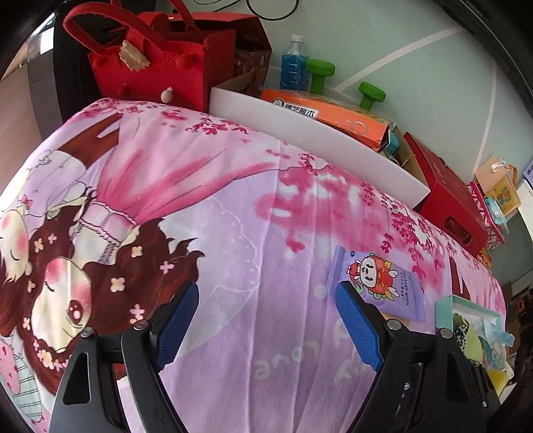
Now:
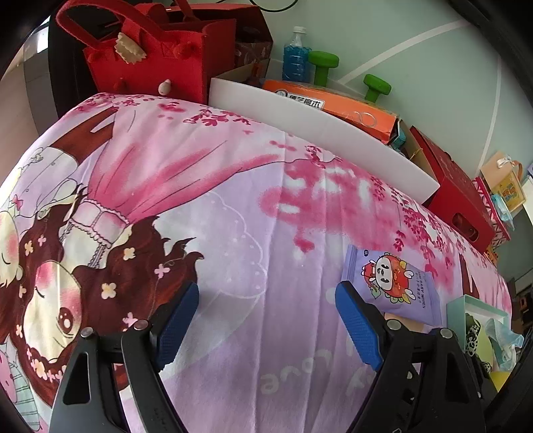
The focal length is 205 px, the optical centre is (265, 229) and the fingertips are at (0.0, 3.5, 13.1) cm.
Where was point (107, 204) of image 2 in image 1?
[115, 206]
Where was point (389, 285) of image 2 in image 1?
[373, 283]
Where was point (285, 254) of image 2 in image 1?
[277, 254]
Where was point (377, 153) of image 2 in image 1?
[368, 160]
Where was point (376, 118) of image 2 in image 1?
[367, 126]
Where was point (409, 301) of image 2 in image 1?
[392, 298]
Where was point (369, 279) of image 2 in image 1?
[354, 277]
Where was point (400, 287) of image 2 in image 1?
[383, 285]
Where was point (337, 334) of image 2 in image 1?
[325, 327]
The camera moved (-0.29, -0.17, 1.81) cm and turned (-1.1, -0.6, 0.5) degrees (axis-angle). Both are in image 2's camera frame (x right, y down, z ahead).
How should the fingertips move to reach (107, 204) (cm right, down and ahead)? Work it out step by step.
In image 1: (115, 206)
Lens distortion: too large to triangulate
Depth by eye ≈ 13.5 cm
Right of the camera ≈ -13.4 cm
Down from the camera ≈ -2.1 cm
Offset = (right, down, depth) - fingertips = (-13.4, -2.1, 13.5) - (0.0, 3.5, 13.1) = (-13.4, -5.6, 0.4) cm
Would the fingertips close on that exact spot? no
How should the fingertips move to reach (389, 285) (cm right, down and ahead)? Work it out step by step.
In image 1: (373, 283)
Lens distortion: too large to triangulate
Depth by eye ≈ 13.4 cm
Right of the camera ≈ 9.7 cm
Down from the camera ≈ 4.3 cm
Offset = (right, down, depth) - fingertips = (9.7, 4.3, 13.4) - (0.0, 3.5, 13.1) = (9.7, 0.8, 0.3) cm
Would the fingertips close on that exact spot? no
